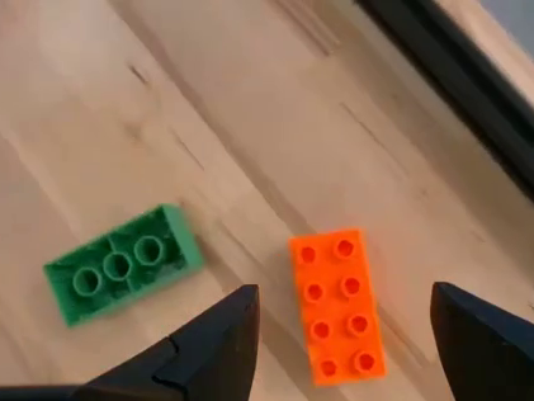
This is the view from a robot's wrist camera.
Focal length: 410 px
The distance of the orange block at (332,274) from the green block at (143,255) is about 8.7 cm.
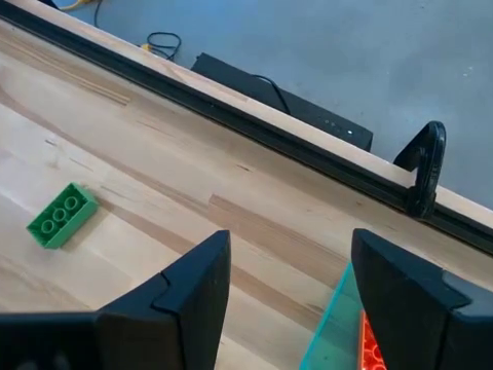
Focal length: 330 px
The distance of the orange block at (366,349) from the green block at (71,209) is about 31.8 cm.
